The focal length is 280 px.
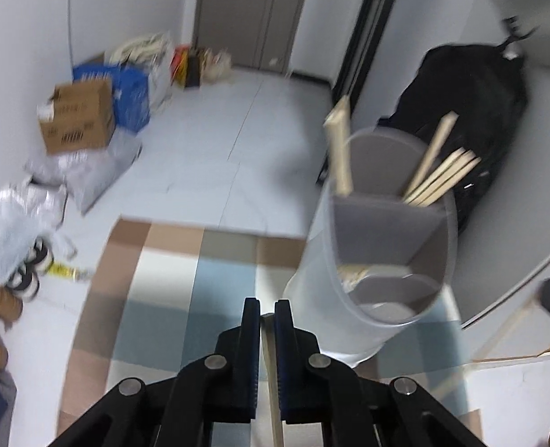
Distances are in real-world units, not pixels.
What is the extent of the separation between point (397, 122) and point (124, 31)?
1.476 m

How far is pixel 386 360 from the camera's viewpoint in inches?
10.00

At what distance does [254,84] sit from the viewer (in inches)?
72.06

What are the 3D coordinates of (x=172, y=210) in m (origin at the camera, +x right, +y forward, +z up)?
(-0.344, 0.877, 0.048)

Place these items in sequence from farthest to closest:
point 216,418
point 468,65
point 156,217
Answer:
point 156,217 > point 468,65 > point 216,418

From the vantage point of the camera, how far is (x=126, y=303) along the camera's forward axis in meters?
0.238

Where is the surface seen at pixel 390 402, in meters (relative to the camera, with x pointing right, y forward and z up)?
(0.033, 0.059, -0.048)

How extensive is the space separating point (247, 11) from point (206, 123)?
1.288 m

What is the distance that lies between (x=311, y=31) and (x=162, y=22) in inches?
44.70

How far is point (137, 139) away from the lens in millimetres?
1011

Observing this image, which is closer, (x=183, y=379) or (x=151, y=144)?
(x=183, y=379)

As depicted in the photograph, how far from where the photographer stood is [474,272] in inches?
14.41

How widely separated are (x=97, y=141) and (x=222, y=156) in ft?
1.720

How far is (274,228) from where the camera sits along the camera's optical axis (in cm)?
91.6

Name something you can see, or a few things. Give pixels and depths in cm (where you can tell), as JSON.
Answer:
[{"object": "checked bench", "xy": [159, 294], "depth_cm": 25.5}, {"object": "chopstick", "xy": [277, 406]}, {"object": "holder", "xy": [377, 276], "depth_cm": 19.2}]

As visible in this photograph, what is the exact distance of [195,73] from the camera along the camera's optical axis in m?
1.538

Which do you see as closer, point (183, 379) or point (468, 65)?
point (183, 379)

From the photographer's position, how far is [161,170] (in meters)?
0.998
